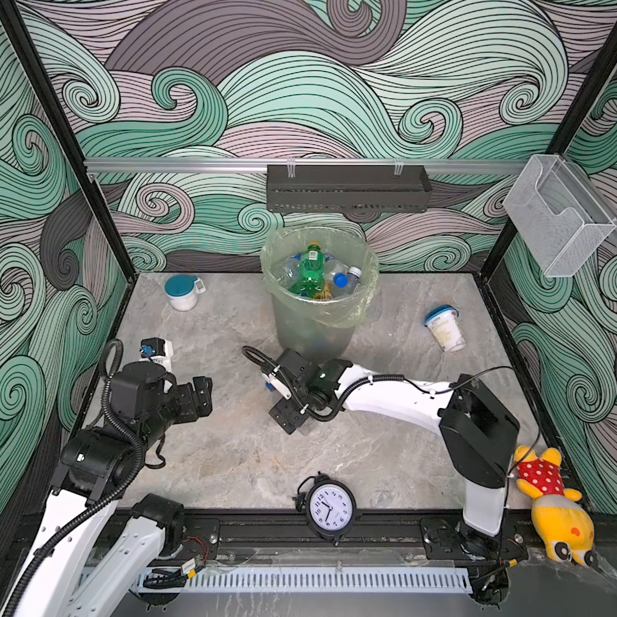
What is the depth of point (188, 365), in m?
1.021
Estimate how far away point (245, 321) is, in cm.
111.3
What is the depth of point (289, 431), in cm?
78.4
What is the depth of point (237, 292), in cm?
119.0
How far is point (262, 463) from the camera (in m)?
0.848
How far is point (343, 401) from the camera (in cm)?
58.6
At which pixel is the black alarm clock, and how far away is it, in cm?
(328, 506), 76.6 cm
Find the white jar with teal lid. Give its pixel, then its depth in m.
(182, 290), 1.084 m
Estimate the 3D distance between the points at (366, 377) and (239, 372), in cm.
48.6
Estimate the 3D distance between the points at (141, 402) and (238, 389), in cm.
49.4
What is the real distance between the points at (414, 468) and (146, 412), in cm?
62.5
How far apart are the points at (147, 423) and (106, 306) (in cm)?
72.6
